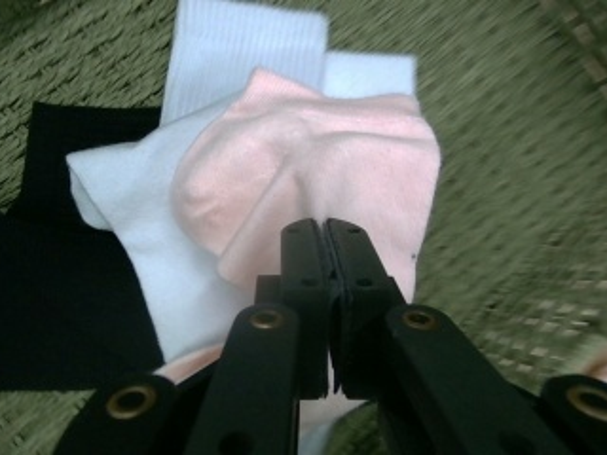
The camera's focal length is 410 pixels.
Question: Need the camera-distance difference: the spot at 171,262 minus the pink sock @ 325,165. (Unit: cm) Tell me briefly.
Answer: By about 2.8 cm.

Question: Please compare the spot at 403,78 and the spot at 353,201 and say which is nearer to the camera. Tell me briefly.
Answer: The spot at 353,201.

Question: Distance of the spot at 334,71 from the lens, in cm? Tell me briefly.
Answer: Estimated at 19.7 cm.

Question: From the camera's point of view, is the spot at 507,287 or the spot at 196,273 farther away? Tell me briefly.
Answer: The spot at 507,287.

Question: Please determine how far apart the spot at 353,201 and the pink sock @ 325,165 are. (Unit: cm) Tell me briefly.
Answer: roughly 1.5 cm

Question: How much distance separates the camera from the spot at 389,325, in cm? Tell me briefly.
Answer: The camera is 7.1 cm from the spot at 389,325.

